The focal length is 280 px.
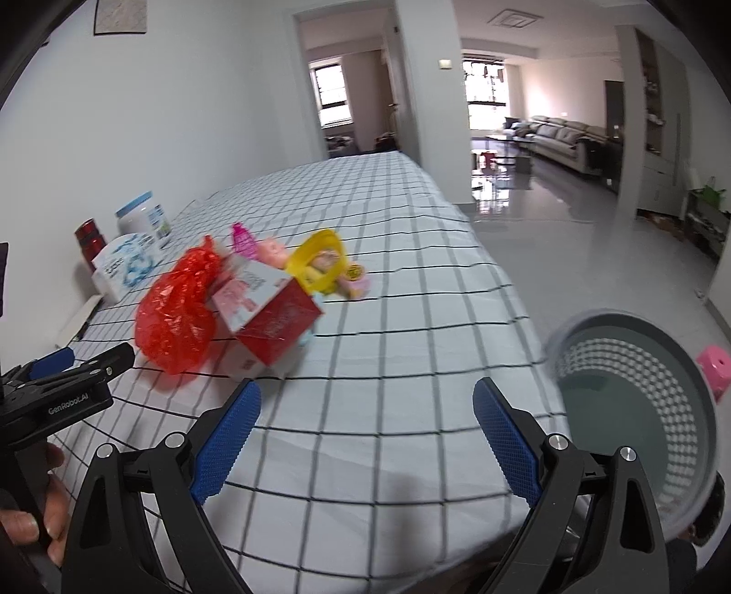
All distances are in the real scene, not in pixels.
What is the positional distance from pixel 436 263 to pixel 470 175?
2226mm

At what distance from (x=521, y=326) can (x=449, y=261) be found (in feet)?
0.40

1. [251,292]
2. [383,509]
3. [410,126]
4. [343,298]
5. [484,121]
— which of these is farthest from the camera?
[484,121]

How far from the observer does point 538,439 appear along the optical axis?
68 millimetres

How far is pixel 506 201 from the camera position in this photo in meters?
2.36

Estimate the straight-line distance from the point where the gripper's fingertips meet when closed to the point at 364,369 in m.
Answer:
0.08

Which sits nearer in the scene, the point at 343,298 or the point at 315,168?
the point at 343,298

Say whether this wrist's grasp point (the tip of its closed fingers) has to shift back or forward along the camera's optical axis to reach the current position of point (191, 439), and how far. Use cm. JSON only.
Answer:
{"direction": "back", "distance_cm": 6.1}

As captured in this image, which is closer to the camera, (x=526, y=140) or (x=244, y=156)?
(x=244, y=156)

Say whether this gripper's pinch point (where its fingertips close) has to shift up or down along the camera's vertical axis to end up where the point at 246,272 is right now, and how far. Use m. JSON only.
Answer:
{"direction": "up", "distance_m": 0.070}

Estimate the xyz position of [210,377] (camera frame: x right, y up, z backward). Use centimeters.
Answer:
(-14.4, -6.0, -22.6)

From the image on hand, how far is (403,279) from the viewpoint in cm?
29.4

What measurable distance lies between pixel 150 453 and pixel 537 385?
22.0 centimetres

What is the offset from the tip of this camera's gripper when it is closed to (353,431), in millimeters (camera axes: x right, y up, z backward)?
(-10, -42, -44)

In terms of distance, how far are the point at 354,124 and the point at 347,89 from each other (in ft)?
2.76

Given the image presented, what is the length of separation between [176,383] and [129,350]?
9.2 cm

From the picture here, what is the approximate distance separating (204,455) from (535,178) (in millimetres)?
4169

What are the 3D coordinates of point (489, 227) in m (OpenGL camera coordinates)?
(0.955, 0.660, -1.971)

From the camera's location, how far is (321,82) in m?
4.43

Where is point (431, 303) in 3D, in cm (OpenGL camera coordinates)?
(6.0, 0.8, -25.8)

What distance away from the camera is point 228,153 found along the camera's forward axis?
45.33 inches

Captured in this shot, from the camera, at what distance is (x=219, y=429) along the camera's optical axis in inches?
2.98

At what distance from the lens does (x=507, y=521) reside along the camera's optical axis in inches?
4.36

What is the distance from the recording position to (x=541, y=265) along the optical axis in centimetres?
151.3

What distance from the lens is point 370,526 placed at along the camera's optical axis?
0.12 m

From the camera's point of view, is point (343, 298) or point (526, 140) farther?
point (526, 140)

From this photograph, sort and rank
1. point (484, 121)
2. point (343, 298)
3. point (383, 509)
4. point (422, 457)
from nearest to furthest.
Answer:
1. point (383, 509)
2. point (422, 457)
3. point (343, 298)
4. point (484, 121)
